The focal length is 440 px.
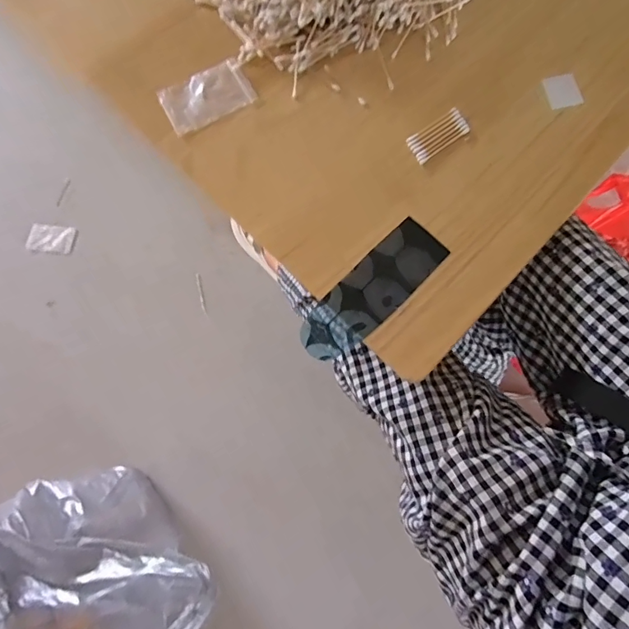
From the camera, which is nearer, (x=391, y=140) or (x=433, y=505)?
(x=433, y=505)

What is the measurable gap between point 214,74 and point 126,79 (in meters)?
0.104

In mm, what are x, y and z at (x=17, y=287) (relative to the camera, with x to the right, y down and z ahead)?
(-658, -63, 1054)

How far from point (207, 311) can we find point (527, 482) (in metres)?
0.837

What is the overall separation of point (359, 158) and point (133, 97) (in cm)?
27.4

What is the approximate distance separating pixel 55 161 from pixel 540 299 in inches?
45.50

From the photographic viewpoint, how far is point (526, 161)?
468 millimetres

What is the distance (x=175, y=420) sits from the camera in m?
1.033

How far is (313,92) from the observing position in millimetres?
509

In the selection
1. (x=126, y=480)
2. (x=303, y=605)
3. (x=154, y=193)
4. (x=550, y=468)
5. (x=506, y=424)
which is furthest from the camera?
(x=154, y=193)

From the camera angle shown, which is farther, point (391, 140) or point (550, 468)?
point (391, 140)

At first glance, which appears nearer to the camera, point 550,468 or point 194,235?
point 550,468

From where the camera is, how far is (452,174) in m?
0.477

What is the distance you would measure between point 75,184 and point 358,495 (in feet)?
3.359

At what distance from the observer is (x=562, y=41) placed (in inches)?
20.42

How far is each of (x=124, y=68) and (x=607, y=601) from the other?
2.287 ft

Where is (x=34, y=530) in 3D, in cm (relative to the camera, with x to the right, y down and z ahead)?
(-46.0, 35.8, 79.4)

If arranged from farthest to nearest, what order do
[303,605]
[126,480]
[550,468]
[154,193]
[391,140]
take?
[154,193] > [303,605] > [126,480] > [391,140] > [550,468]

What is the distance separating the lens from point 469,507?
381 millimetres

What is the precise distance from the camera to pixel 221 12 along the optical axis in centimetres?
54.1

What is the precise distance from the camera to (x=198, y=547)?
0.956 meters

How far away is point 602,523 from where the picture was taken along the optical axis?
0.321 m

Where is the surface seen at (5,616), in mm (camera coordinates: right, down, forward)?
(-481, 476, 762)
